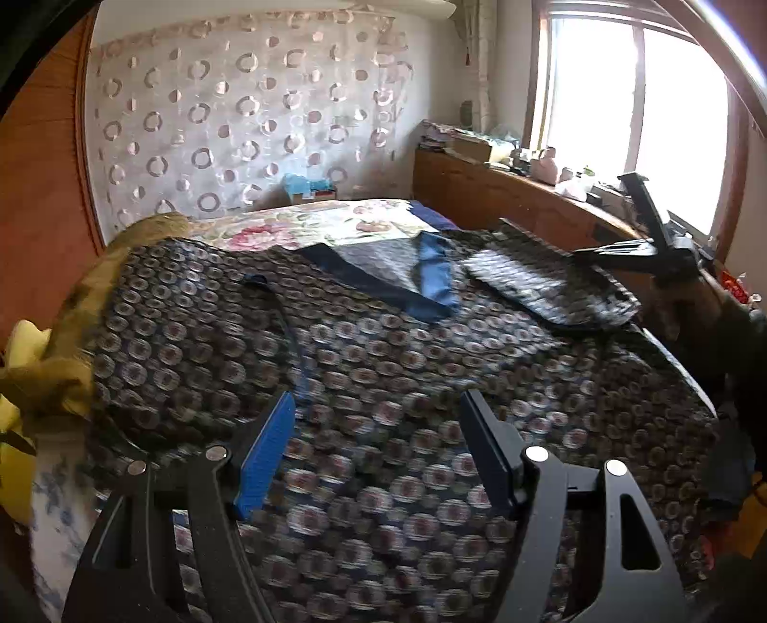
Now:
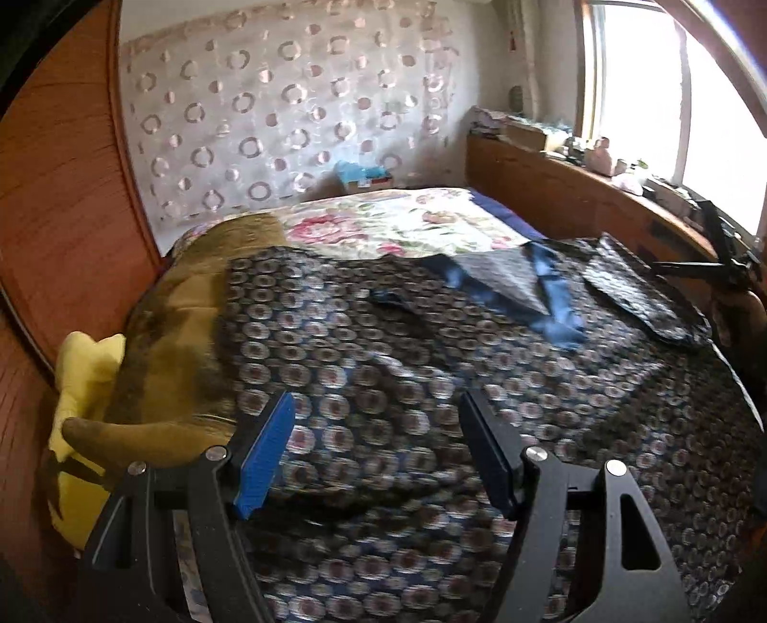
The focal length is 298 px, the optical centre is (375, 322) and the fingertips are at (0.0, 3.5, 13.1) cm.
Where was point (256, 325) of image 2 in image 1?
[133, 293]
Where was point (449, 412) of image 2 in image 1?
[269, 368]
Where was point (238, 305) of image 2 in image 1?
[124, 279]
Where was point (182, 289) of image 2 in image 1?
[94, 271]
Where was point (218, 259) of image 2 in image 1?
[127, 249]
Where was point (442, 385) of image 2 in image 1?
[267, 343]
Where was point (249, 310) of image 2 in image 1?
[131, 282]
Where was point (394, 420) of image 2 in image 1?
[215, 369]
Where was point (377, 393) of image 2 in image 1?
[206, 346]
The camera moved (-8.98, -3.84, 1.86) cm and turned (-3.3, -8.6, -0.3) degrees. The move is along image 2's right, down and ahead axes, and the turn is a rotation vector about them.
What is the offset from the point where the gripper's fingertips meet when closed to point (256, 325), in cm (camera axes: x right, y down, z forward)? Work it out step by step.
In image 1: (133, 293)
Lens distortion: too large to triangulate
Estimated depth ≈ 19.1 cm
Right of the camera ≈ -8.1 cm
Down from the camera ≈ 0.2 cm
Offset = (right, down, depth) - fingertips = (-8.1, 0.2, 19.1) - (0.0, 3.5, 13.1) = (-8.1, -3.3, 6.0) cm
Between the fingers? no
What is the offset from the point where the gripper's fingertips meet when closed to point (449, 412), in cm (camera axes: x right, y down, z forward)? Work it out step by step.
In image 1: (269, 368)
Lens distortion: too large to triangulate
Estimated depth ≈ 17.8 cm
Right of the camera ≈ 4.6 cm
Down from the camera ≈ 5.7 cm
Offset = (right, down, depth) - fingertips = (4.6, 5.7, 17.8) - (0.0, 3.5, 13.1) = (4.6, 2.2, 4.7) cm
Between the fingers? no
